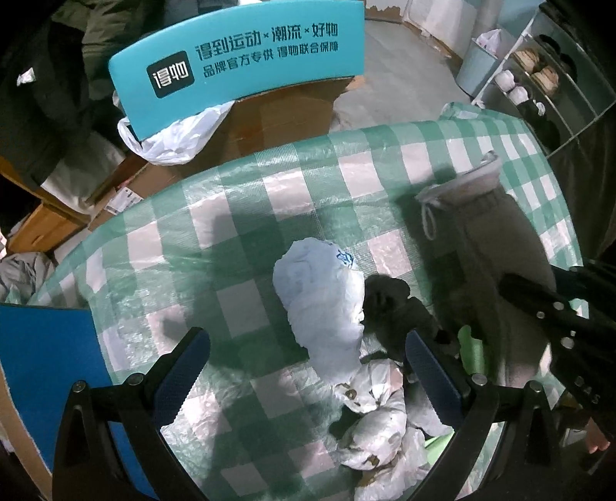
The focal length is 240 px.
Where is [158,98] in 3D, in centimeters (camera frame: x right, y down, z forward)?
(-18.2, -19.9, 19.6)

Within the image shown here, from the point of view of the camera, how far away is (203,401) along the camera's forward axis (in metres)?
0.140

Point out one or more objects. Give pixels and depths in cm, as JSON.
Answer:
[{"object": "white plastic bag", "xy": [323, 293], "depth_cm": 13.1}, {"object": "crumpled patterned cloth", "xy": [374, 405], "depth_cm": 13.1}]

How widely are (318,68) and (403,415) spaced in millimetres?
397

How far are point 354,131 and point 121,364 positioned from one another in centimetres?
27.4

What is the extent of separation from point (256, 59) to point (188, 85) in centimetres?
9.0

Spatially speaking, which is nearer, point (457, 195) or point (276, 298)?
point (457, 195)

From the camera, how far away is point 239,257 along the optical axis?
16.5 centimetres

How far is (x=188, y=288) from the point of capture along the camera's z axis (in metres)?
0.155

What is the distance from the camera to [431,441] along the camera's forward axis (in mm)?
126

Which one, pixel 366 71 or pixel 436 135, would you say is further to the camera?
pixel 366 71

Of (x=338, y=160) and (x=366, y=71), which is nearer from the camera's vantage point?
(x=338, y=160)

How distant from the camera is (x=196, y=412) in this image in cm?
13.6

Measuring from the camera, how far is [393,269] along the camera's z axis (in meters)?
0.178

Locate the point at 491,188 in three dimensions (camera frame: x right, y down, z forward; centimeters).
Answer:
(11.4, -4.4, 10.8)

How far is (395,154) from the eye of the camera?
0.586 feet

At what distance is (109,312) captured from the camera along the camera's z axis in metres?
0.139

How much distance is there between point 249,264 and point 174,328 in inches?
2.94
